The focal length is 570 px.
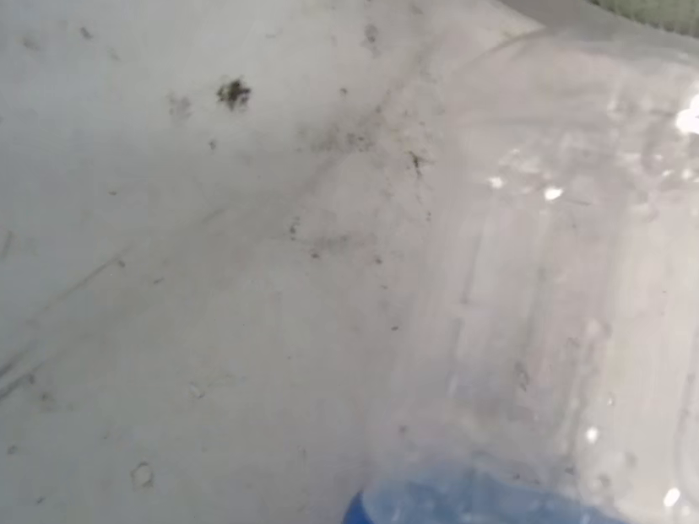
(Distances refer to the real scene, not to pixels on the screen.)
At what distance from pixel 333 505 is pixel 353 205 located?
6.0 centimetres

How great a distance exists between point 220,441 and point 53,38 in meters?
0.08

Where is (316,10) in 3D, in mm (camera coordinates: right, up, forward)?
(-5, 50, 129)

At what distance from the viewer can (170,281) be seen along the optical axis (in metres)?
0.13

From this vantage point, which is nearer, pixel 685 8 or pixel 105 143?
pixel 685 8

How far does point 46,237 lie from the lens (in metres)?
0.13

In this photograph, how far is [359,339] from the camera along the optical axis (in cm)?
12.7

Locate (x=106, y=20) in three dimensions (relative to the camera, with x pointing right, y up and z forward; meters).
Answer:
(-0.044, 0.043, 0.128)

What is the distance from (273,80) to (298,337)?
0.05 m

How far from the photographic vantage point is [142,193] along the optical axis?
12.7cm

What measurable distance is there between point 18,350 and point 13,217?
2.3 cm

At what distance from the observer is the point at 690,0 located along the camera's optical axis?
0.332 ft

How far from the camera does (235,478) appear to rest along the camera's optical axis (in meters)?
0.13

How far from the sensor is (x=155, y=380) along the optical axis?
0.413ft

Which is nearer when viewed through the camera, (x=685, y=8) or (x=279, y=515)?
(x=685, y=8)

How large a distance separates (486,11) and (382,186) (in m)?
0.05

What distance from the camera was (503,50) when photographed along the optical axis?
12.9 cm

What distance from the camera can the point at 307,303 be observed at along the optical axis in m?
0.13

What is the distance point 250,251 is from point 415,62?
0.05 metres

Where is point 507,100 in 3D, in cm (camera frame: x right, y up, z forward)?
(3.7, 3.5, 12.8)
